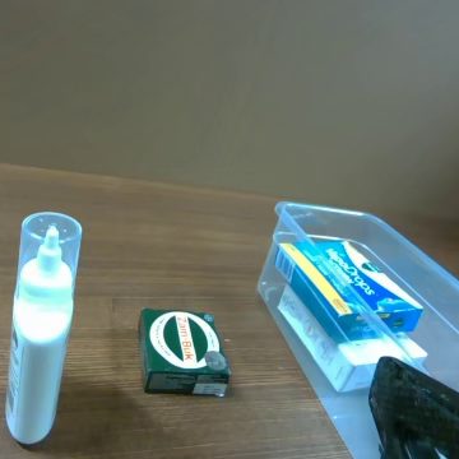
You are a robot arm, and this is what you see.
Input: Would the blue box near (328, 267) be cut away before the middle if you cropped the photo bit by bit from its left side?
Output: No
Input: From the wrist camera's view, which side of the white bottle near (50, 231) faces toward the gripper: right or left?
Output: Right
